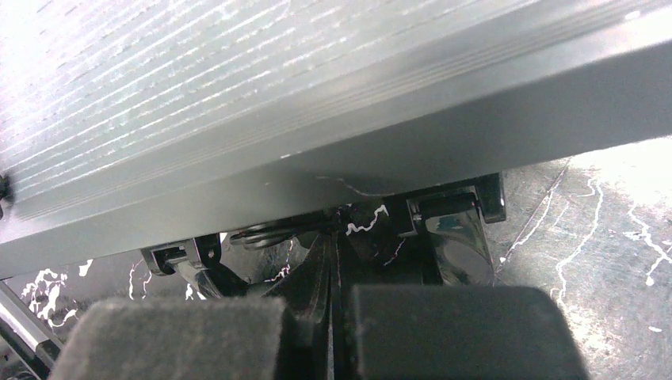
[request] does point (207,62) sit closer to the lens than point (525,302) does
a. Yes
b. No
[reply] b
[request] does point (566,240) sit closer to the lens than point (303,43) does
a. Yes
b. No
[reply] b
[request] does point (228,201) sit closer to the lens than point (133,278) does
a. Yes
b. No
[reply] a
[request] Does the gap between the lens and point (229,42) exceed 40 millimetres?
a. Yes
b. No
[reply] a
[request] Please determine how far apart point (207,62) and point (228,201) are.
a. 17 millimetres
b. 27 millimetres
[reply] b
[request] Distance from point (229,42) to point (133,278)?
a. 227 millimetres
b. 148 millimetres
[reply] a
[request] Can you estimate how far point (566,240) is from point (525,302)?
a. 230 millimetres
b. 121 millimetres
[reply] b
